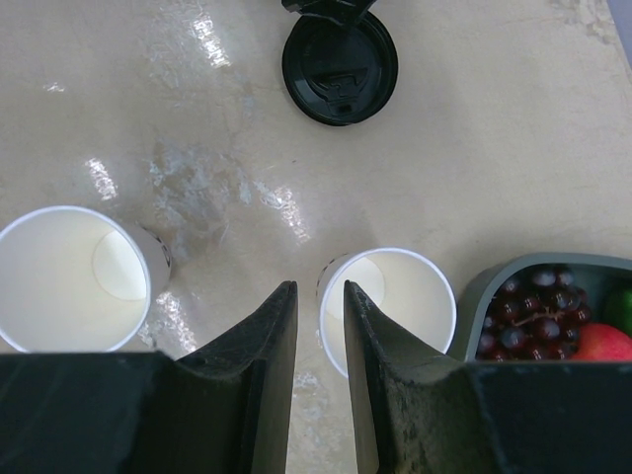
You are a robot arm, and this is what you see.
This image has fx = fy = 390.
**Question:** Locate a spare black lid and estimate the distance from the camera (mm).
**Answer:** (339, 64), 321 millimetres

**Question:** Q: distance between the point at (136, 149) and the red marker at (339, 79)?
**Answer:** not found

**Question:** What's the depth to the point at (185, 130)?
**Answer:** 320 millimetres

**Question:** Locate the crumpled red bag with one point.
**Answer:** no crumpled red bag in this image

